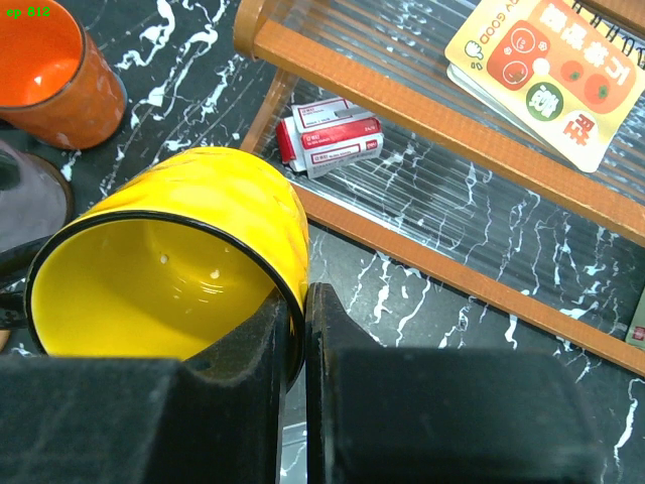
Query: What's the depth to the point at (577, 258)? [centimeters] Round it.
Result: approximately 39 cm
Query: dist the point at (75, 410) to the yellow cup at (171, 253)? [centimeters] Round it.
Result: approximately 15 cm
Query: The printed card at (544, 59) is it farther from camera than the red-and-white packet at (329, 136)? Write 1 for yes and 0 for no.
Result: 0
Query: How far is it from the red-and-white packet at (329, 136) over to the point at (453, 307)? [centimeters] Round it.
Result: approximately 19 cm
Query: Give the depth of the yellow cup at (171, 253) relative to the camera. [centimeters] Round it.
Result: approximately 17 cm
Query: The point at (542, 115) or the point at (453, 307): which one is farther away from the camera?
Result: the point at (453, 307)
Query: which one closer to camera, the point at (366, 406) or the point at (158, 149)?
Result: the point at (366, 406)
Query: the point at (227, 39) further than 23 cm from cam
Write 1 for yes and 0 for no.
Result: 1
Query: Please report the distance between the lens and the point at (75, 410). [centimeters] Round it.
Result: approximately 3 cm
